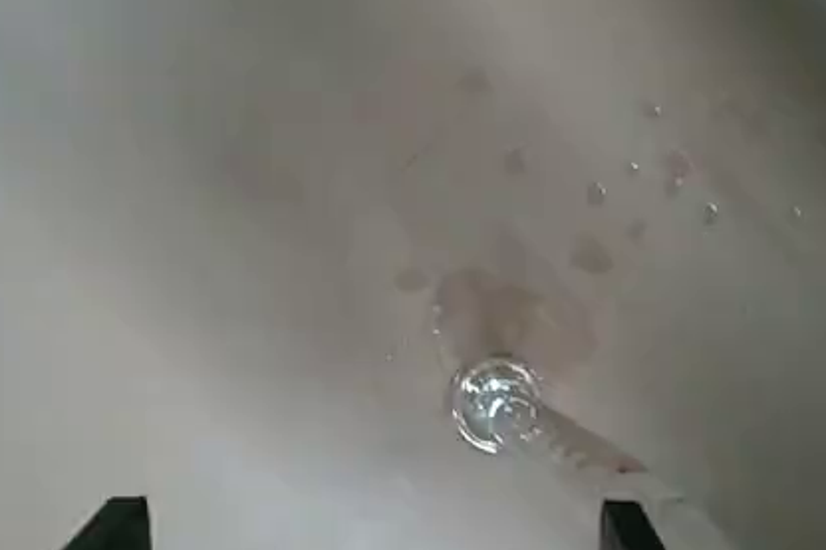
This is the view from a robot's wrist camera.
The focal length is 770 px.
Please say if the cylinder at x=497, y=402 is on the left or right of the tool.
Right.
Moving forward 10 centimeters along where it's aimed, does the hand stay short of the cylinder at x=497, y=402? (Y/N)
Y.
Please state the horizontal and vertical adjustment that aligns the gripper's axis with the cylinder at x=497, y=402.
4.9 centimeters right / 7.2 centimeters down.
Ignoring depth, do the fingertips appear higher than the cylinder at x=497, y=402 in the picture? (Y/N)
N.
